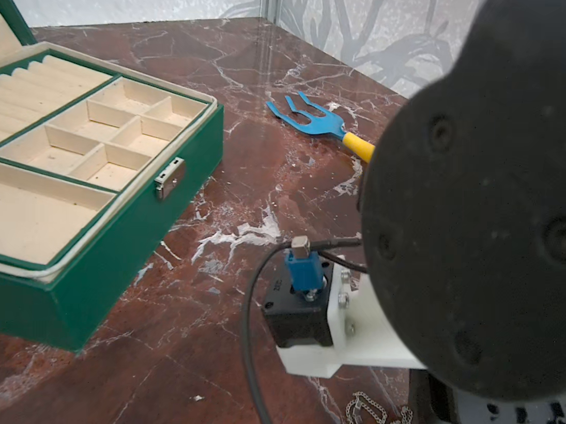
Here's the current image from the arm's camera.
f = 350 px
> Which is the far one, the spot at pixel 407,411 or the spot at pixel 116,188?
the spot at pixel 116,188
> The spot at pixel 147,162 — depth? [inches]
10.9 inches
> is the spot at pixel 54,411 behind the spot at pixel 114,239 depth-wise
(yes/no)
no
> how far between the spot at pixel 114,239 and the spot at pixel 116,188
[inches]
2.1 inches
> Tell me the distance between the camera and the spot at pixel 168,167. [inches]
11.1 inches
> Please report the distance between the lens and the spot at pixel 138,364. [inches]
8.9 inches
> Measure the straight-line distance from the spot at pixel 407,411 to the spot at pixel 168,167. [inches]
9.4 inches
